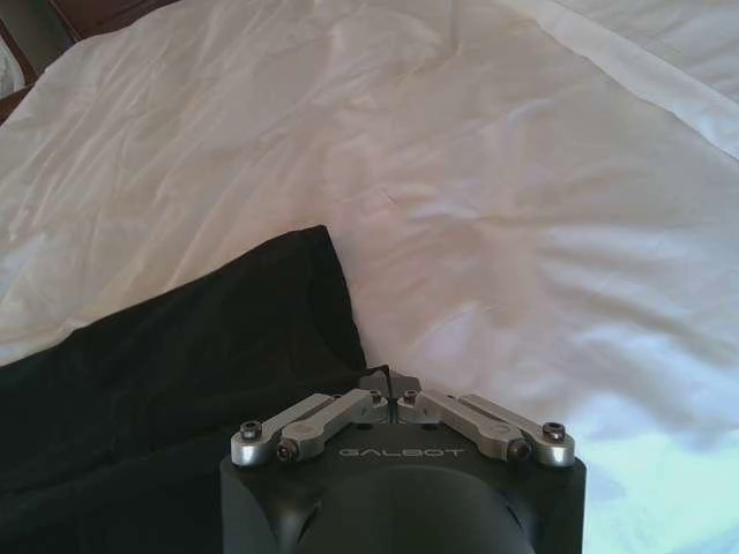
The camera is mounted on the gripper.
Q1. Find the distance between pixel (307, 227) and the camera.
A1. 43.2 cm

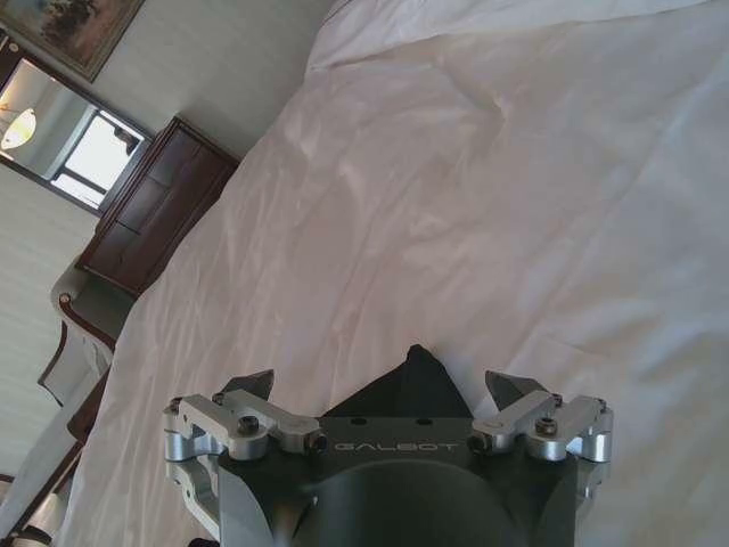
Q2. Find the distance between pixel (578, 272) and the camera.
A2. 28.9 cm

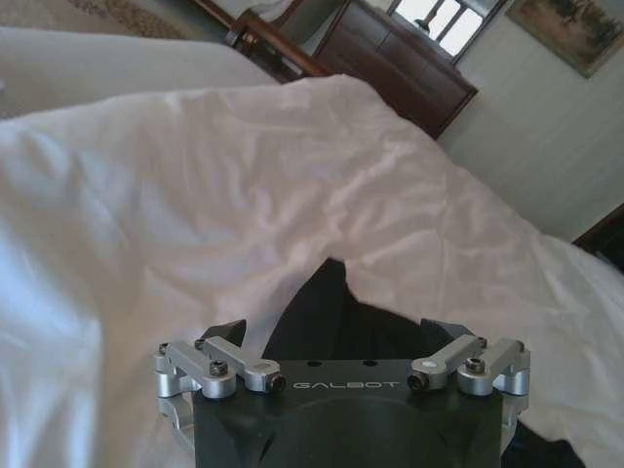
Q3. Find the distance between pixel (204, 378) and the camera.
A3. 11.6 cm

